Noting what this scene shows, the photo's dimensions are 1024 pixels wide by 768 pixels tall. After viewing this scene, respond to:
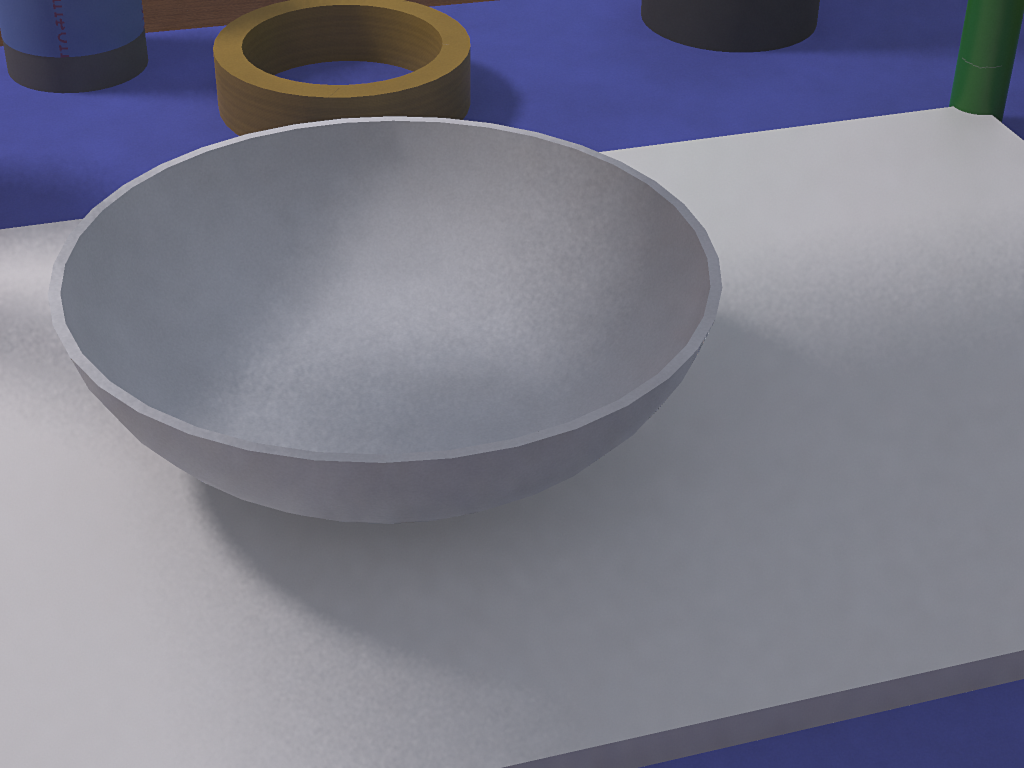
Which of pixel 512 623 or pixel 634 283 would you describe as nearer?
pixel 512 623

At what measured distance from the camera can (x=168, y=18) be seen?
2.253 metres

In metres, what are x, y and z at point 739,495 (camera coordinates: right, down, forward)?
(0.059, 0.029, 0.430)

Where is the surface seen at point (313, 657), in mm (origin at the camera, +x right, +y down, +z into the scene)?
(-45, 62, 379)

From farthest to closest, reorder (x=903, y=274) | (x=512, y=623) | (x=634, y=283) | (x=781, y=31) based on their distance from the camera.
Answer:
(x=781, y=31), (x=903, y=274), (x=634, y=283), (x=512, y=623)

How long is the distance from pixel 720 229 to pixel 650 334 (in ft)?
0.360

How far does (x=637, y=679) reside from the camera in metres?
0.375

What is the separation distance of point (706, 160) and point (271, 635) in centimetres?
27.4

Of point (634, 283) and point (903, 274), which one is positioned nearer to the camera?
point (634, 283)

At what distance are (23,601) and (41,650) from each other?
18mm

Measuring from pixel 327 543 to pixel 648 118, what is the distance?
283 mm

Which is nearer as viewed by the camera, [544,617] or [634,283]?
[544,617]

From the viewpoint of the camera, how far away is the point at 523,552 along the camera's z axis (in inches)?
16.15

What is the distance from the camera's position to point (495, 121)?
0.632m

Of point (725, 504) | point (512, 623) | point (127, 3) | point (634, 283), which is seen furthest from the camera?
point (127, 3)

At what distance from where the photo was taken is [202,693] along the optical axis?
1.210ft

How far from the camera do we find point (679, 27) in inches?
27.24

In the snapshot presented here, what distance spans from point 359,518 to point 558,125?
11.12 inches

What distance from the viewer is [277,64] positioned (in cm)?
66.2

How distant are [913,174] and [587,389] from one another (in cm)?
19.1

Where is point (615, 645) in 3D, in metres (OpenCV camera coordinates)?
(0.024, 0.060, 0.384)

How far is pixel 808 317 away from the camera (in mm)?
502

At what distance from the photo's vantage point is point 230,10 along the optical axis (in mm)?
2279
